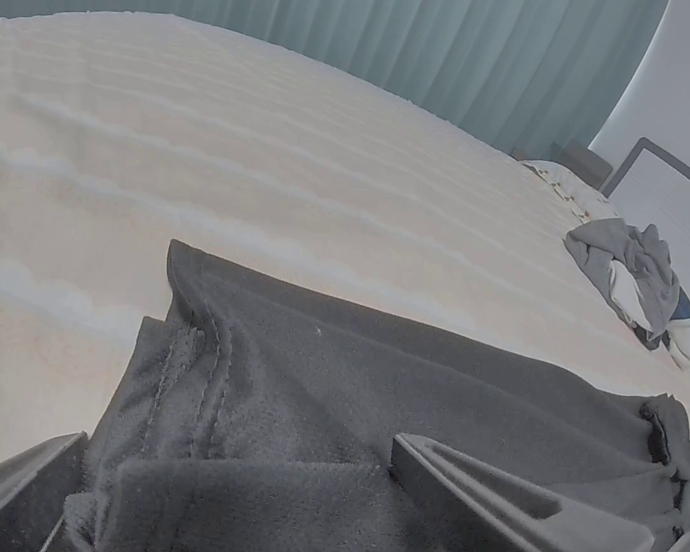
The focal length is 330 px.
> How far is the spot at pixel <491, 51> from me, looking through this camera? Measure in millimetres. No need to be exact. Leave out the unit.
1313
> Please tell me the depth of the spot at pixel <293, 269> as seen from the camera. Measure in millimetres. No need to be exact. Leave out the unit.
167
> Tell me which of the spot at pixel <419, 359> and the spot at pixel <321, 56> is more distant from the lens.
spot at pixel <321, 56>
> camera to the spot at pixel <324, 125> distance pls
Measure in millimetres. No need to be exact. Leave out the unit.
388
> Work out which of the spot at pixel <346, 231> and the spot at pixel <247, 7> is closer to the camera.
spot at pixel <346, 231>
